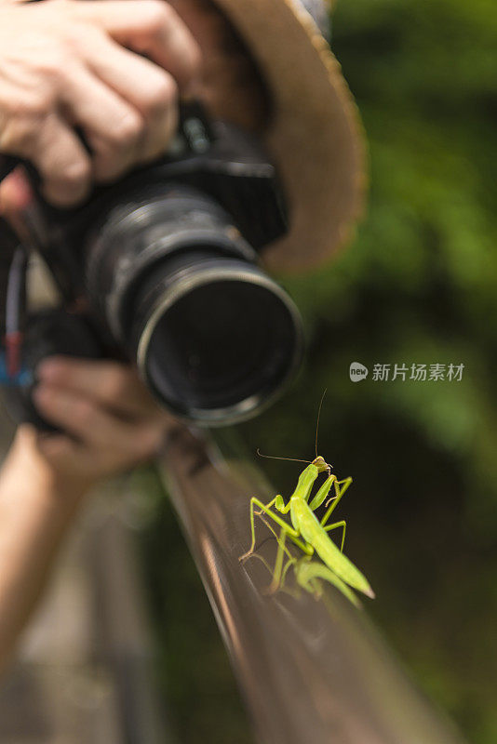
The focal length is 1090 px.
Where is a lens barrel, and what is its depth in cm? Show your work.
Position in the image: (194, 305)
Endpoints: (121, 205), (262, 405)
Size in pixels = √((262 - 121)² + (405 - 205)²) = 245 px
Real size ≈ 11.8 cm
Depth = focal length × real size / size in pixels = 1090 × 11.8 / 245 = 52.5 cm
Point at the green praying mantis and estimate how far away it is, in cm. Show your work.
Position in the image: (311, 534)
Endpoints: (285, 458), (354, 603)
Size in pixels = √((354 - 285)² + (603 - 458)²) = 161 px
Real size ≈ 4.8 cm
Depth = focal length × real size / size in pixels = 1090 × 4.8 / 161 = 32.5 cm
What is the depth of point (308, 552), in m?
0.322
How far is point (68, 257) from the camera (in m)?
0.613
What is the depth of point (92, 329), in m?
0.647
